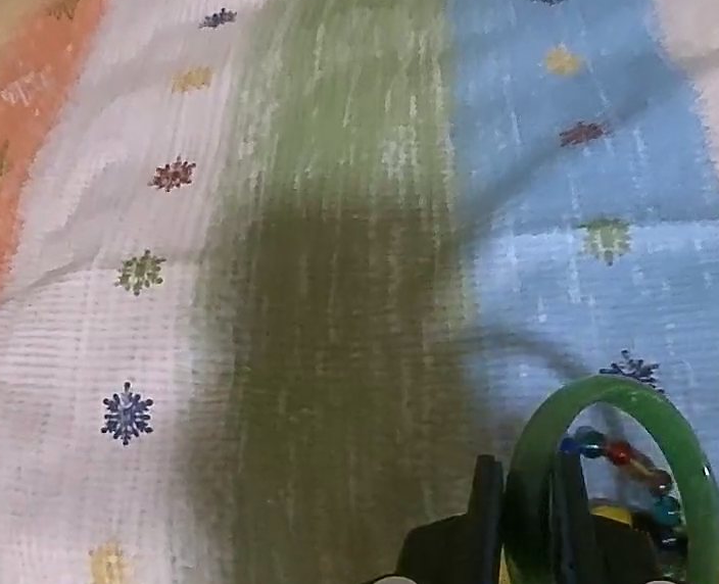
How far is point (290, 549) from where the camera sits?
0.634ft

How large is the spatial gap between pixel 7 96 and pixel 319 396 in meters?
0.299

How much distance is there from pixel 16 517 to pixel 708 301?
0.283 metres

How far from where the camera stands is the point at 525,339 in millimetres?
220

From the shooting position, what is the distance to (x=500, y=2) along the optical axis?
1.038 feet

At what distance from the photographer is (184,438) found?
0.218 metres

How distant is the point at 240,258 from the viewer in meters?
0.253

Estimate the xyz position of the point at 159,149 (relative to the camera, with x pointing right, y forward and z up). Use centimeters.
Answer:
(-10.0, 29.3, 6.9)

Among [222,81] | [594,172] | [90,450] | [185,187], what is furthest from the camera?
[222,81]

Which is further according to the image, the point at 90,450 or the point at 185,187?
the point at 185,187

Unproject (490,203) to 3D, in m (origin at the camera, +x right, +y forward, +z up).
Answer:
(0.053, 0.250, 0.036)

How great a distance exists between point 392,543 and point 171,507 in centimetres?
7.9

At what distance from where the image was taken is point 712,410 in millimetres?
193

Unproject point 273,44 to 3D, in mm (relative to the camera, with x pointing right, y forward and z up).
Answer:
(-52, 319, 131)

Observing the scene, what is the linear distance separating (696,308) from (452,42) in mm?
182

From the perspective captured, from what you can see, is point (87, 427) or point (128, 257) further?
point (128, 257)

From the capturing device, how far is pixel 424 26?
312 mm

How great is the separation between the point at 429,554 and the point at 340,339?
0.144 m

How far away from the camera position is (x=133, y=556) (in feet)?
0.648

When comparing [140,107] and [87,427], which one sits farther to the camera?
[140,107]

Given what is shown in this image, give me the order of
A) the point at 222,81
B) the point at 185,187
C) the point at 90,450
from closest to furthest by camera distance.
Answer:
the point at 90,450, the point at 185,187, the point at 222,81

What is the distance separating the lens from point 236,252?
25.5 cm

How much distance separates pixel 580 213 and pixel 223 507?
0.575ft
